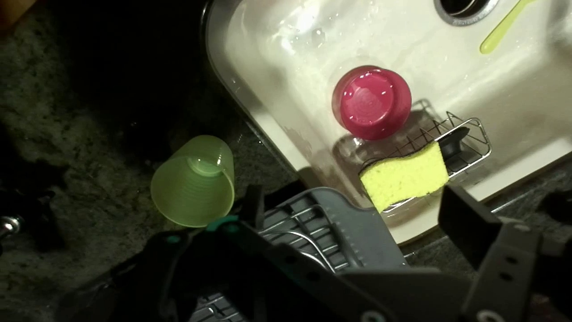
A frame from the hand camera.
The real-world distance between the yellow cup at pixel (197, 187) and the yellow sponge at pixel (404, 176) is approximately 291 millimetres.
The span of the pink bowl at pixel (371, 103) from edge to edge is 133 millimetres.
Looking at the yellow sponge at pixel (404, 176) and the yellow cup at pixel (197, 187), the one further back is the yellow sponge.
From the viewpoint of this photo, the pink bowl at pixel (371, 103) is 578 millimetres away.
